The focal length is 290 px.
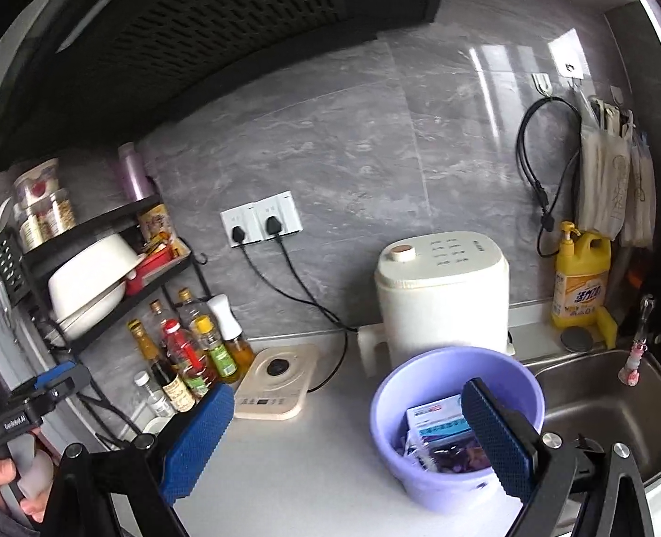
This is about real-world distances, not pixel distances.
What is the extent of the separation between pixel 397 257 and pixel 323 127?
29.1 cm

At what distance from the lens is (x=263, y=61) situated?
431mm

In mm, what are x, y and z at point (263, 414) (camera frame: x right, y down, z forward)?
(-134, 281, 502)

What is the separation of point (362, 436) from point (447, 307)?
26.5 cm

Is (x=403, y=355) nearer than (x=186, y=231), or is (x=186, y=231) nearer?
(x=403, y=355)

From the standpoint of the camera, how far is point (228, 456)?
1.450 ft

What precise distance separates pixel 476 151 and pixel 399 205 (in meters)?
0.187

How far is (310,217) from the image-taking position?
58.3 centimetres

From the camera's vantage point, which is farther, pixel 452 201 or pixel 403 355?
pixel 452 201

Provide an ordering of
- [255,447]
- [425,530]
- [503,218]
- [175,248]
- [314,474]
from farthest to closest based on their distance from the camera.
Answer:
1. [175,248]
2. [503,218]
3. [255,447]
4. [314,474]
5. [425,530]

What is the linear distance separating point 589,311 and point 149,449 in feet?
2.358

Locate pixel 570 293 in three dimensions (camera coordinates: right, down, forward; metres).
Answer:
(0.491, 0.036, 0.441)

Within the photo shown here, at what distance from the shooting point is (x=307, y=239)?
603 millimetres

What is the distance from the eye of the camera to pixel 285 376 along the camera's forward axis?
596 millimetres

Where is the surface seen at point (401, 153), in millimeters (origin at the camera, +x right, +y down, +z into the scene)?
(129, -217, 500)

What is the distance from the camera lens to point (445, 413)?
12.41 inches

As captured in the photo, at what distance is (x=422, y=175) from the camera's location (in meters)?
0.507

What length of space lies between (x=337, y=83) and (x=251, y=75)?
172 millimetres

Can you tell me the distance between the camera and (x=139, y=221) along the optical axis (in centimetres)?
63.6

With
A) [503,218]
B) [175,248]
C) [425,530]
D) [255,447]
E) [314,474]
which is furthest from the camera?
[175,248]

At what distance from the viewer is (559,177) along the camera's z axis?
428 mm

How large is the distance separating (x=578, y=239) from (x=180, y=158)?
2.877 ft
